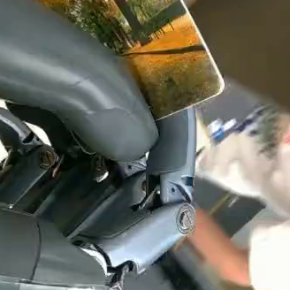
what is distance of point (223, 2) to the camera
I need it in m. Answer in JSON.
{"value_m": 0.397}
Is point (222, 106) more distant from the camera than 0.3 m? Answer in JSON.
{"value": true}
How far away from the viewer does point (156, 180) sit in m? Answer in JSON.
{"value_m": 0.131}
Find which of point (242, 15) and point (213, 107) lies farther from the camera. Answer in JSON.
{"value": "point (213, 107)"}
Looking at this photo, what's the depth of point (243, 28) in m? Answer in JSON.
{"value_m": 0.349}
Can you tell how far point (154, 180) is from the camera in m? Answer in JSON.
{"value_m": 0.131}
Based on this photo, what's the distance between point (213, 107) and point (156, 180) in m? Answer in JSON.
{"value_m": 0.479}
